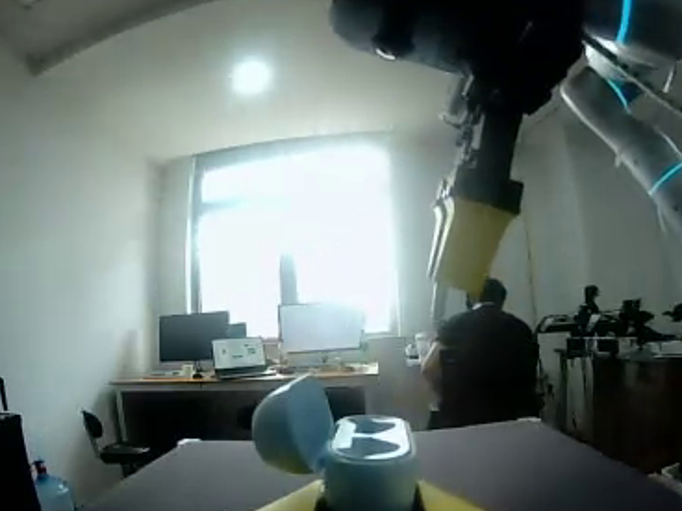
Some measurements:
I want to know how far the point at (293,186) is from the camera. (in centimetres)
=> I'd estimate 303.5 centimetres.
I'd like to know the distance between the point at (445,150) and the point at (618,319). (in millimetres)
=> approx 1900 millimetres
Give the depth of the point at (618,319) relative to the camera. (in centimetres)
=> 152.3 centimetres from the camera.
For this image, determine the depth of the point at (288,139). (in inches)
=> I'd estimate 120.6 inches.
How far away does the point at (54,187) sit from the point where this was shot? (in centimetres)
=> Maybe 185.3 centimetres.
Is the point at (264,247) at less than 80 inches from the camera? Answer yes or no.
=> No
